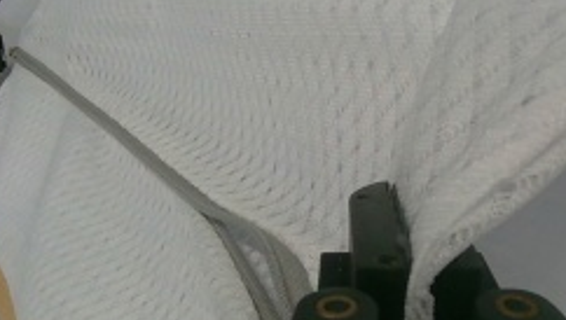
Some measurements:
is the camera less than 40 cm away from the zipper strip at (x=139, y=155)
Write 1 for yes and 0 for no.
1
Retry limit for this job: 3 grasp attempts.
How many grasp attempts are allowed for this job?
The limit is 3 grasp attempts.
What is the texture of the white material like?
It has a mesh-like weave with rows of small holes or dimples.
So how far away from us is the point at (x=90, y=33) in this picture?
around 30.5 cm
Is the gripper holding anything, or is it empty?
The gripper is holding a pinched fold of white fabric.
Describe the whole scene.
A white fabric item fills most of the view, with a long grey strip like a zipper running across it. At the bottom right, a dark gripper has hold of part of the fabric. A plain greyish area shows at the right edge, and a small tan patch shows at the lower left.
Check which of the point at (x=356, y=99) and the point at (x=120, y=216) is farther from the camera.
the point at (x=120, y=216)
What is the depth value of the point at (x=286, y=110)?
around 18.8 cm
